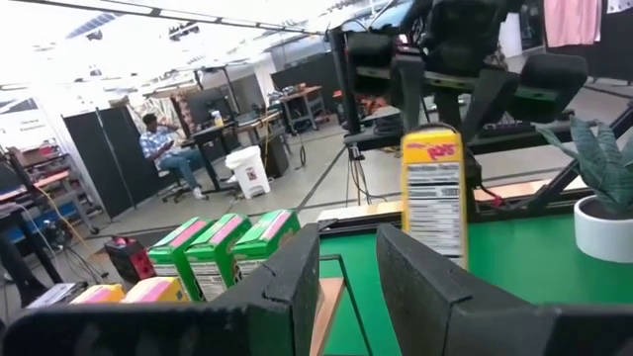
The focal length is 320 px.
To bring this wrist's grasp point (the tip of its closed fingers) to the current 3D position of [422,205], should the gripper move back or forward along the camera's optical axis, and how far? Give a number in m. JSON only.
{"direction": "forward", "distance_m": 0.123}

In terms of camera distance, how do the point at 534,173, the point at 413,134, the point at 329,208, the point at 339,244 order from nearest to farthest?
1. the point at 413,134
2. the point at 339,244
3. the point at 534,173
4. the point at 329,208

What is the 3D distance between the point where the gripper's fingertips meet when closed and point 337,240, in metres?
0.711

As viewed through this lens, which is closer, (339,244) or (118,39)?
(339,244)

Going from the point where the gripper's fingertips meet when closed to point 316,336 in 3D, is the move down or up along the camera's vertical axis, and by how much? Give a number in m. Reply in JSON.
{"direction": "down", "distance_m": 0.143}

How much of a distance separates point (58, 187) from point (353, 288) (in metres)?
5.079

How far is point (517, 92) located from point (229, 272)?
1.045 ft

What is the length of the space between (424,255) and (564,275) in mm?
566

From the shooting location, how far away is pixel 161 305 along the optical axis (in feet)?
0.119

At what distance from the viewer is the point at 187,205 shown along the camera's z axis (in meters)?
4.600

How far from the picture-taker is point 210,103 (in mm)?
4477

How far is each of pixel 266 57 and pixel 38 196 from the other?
378.8 centimetres

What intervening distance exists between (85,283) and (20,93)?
10.807 feet

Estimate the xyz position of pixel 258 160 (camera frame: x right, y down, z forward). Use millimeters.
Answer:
(-754, -254, 3988)

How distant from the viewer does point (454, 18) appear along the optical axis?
0.854ft

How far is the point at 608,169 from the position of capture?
18.27 inches

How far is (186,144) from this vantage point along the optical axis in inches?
175.17

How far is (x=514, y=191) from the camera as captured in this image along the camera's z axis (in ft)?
2.470

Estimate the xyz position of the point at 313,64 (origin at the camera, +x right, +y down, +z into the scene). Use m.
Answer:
(-0.110, -2.022, 5.564)

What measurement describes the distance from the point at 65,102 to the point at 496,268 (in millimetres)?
5895

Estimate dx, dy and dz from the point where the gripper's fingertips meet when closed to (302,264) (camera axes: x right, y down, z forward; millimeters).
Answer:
(-14, 0, -35)

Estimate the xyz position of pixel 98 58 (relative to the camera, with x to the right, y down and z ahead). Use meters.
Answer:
(-3.319, -1.837, 4.762)

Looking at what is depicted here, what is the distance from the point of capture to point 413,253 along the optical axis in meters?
0.080

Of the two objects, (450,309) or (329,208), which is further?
(329,208)

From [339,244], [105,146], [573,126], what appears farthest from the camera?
[105,146]

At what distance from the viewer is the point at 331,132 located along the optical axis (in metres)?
6.106

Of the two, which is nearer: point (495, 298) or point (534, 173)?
point (495, 298)
